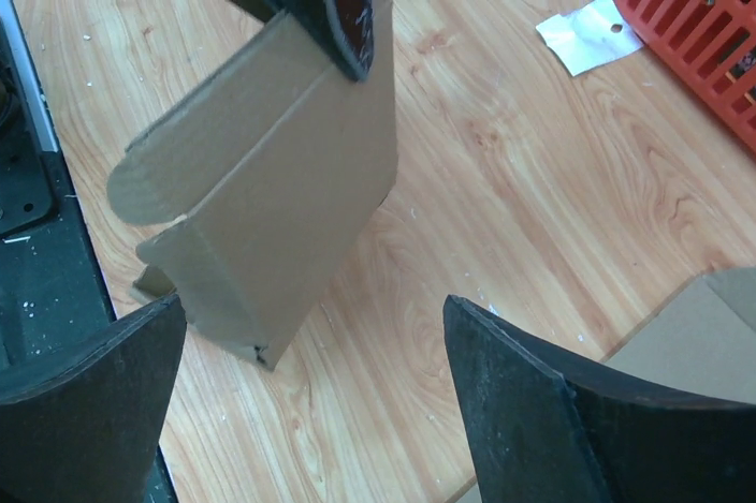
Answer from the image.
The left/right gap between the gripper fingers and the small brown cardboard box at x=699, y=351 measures 235 mm to the right.
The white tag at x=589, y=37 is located 351 mm from the end effector's fingertips.
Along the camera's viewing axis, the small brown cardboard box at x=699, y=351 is 271 mm out.
